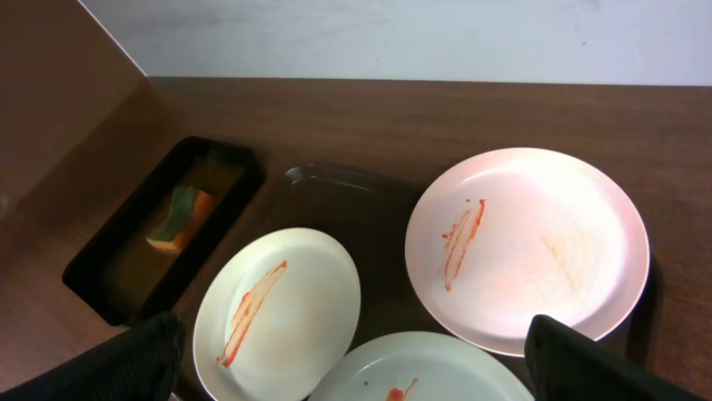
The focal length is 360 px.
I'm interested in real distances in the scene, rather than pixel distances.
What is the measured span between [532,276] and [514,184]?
0.090 m

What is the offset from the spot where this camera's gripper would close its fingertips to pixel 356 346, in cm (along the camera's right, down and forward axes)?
(0.4, 10.0, 23.5)

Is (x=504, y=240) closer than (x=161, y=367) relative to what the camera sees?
No

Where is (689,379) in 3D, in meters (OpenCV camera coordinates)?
(0.226, 0.121, 0.241)

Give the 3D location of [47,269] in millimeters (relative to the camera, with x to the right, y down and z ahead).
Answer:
(-488, 111, 570)

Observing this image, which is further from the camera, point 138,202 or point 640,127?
point 138,202

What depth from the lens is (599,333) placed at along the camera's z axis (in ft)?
0.839

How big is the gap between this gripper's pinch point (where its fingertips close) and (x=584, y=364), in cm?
5.2

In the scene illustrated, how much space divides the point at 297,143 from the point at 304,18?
187mm

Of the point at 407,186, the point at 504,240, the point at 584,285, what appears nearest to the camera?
the point at 584,285

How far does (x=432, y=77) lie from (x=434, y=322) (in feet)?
1.145

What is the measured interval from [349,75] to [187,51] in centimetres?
39.3

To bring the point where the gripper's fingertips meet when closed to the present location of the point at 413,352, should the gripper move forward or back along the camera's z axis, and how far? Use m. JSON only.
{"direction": "forward", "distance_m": 0.202}

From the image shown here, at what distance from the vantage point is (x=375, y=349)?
30.3cm

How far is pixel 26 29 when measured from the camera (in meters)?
0.729

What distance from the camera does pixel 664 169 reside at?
0.329 meters

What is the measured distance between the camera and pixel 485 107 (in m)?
0.455

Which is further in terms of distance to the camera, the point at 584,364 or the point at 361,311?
the point at 361,311

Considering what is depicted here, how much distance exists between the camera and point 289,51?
611 mm

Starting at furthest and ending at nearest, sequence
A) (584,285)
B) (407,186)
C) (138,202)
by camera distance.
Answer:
(138,202) → (407,186) → (584,285)

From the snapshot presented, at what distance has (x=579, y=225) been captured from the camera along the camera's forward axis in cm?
30.6

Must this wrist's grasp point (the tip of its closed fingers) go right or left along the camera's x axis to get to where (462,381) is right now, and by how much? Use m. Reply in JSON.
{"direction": "right", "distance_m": 0.085}

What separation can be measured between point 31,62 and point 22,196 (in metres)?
0.281

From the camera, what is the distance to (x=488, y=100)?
460 millimetres

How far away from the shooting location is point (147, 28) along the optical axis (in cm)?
75.1

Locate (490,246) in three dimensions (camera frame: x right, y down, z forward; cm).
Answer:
(12.6, 4.4, 33.1)

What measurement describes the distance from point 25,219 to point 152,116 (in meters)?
0.309
